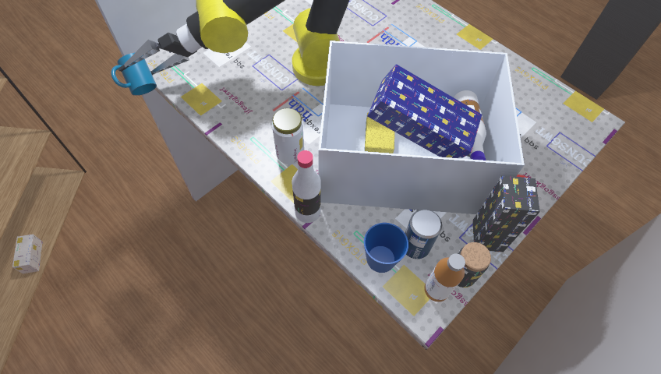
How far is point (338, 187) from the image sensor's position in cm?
103.9

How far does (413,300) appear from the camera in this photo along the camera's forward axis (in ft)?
3.27

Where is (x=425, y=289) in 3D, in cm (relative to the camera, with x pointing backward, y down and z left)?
(-99.5, 21.7, -20.2)

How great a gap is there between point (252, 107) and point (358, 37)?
393 mm

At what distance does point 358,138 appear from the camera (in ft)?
3.93

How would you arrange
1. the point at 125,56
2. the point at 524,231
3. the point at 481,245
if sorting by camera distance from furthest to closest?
1. the point at 125,56
2. the point at 524,231
3. the point at 481,245

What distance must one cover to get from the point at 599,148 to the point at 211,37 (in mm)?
998

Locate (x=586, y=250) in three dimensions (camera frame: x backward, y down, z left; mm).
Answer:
(-1932, 262, -1055)

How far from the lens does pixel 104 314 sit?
5.786 ft

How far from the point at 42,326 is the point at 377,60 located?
1566mm

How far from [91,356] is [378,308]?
105.9 centimetres

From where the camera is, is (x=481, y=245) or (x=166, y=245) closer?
(x=481, y=245)

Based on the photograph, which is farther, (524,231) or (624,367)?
(524,231)

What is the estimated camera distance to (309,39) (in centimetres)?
116.6

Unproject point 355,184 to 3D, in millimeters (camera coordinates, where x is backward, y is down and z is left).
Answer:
(-1021, -6, -53)

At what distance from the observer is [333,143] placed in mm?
1188

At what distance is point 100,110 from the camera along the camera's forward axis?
2.24 metres

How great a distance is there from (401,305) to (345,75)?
0.56m

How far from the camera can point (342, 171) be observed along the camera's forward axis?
3.217 feet

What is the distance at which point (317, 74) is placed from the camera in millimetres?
1261

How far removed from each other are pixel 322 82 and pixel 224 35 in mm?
301

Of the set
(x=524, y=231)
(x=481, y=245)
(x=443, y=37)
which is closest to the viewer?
(x=481, y=245)
